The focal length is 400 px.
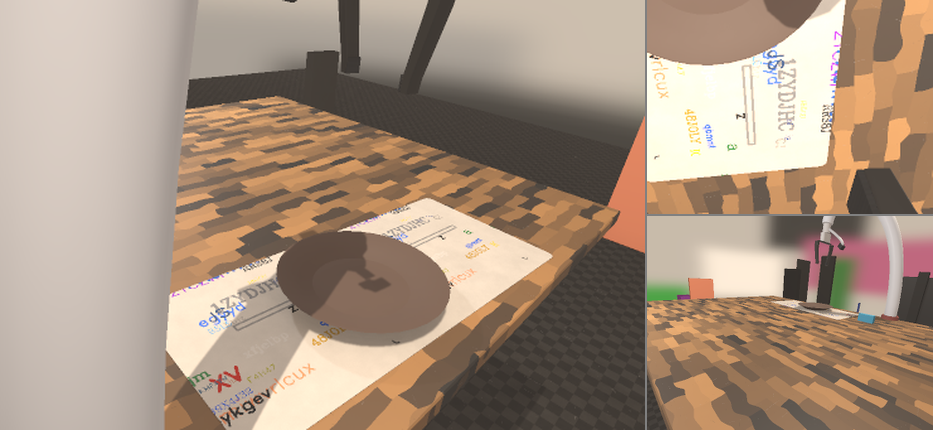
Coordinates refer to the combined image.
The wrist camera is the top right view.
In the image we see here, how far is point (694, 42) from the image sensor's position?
40.3 cm

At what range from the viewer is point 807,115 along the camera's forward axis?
0.53 m

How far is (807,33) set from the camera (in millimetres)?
441

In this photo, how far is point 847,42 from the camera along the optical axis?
46.1 cm

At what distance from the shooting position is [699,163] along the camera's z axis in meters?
0.55

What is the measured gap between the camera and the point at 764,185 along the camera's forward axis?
2.015ft

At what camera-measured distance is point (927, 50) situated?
1.610ft

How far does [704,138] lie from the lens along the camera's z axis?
0.52 metres
